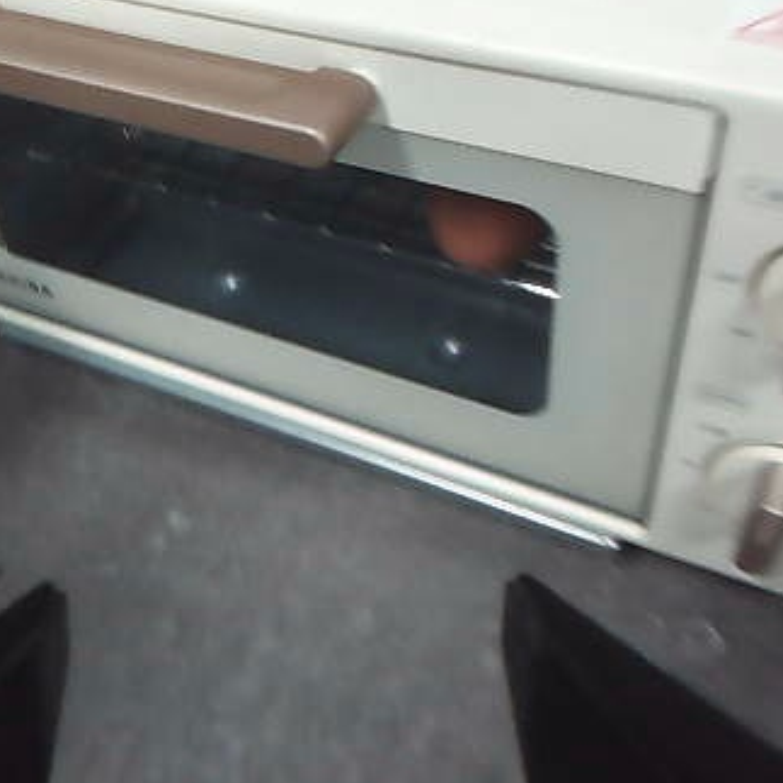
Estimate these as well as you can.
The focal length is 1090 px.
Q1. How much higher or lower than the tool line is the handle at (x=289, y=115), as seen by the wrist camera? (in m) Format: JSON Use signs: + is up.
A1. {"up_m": 0.032}

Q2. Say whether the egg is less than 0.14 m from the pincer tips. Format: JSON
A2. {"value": false}

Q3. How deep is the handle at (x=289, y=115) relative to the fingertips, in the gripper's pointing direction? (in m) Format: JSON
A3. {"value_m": 0.155}

